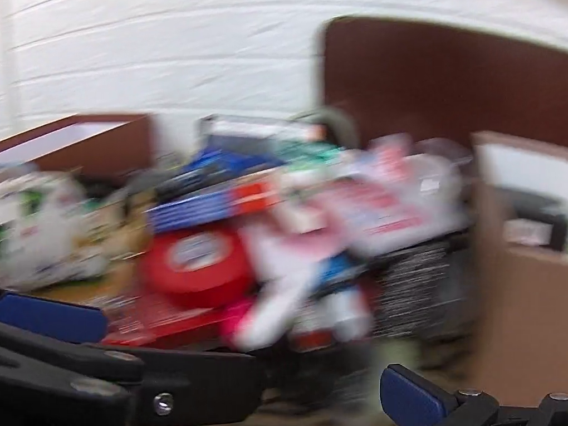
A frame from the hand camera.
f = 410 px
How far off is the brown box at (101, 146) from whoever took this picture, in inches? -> 21.4in
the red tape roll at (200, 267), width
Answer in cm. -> 7.3cm
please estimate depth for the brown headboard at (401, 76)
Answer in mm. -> 443mm
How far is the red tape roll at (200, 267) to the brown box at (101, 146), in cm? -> 35.5cm
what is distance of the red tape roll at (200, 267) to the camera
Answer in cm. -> 28.1cm
